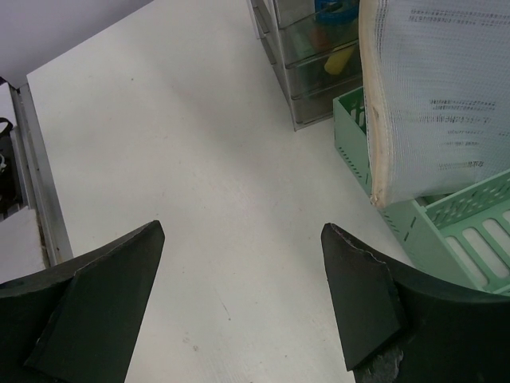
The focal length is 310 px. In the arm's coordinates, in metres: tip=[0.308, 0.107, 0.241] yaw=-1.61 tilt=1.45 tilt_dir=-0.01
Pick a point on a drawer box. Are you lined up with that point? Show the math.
Drawer box: at (315, 56)
Spot straight below the gripper: (292, 320)
Gap right in the picture ~ 0.054 m
Gap up in the picture ~ 0.272 m
Picture right, in the arm's axes = (cos(yaw), sin(yaw)) = (cos(-1.61), sin(-1.61)) = (-0.039, -0.999)
Picture up, in the arm's axes = (-sin(yaw), cos(yaw)) = (0.999, -0.039)
Move = gap right * picture right + gap up * picture up = 0.054 * (-0.039, -0.999) + 0.272 * (0.999, -0.039) = (0.270, -0.065) m
New position = tip + move = (0.308, 0.107) + (0.270, -0.065) = (0.578, 0.042) m
Length of the move = sqrt(0.270**2 + (-0.065)**2) = 0.278 m
Lined up (within 0.02 m)? 0.278 >= 0.02, so no
